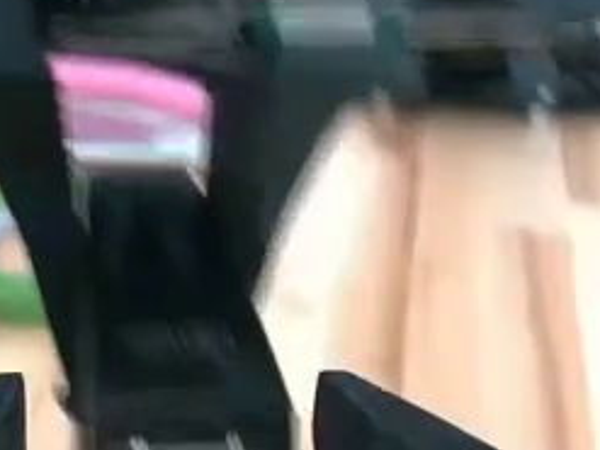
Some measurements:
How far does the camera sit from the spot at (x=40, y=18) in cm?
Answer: 13.6
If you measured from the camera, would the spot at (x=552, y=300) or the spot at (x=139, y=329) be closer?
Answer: spot at (x=139, y=329)
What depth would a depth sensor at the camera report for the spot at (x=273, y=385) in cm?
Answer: 11.2
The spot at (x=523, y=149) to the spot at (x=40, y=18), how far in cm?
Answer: 51.4
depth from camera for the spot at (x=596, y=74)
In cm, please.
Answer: 65.7
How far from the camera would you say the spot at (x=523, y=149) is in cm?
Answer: 61.1
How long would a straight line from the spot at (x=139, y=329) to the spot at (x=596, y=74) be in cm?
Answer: 59.5
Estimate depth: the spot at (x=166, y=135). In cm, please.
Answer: 56.8
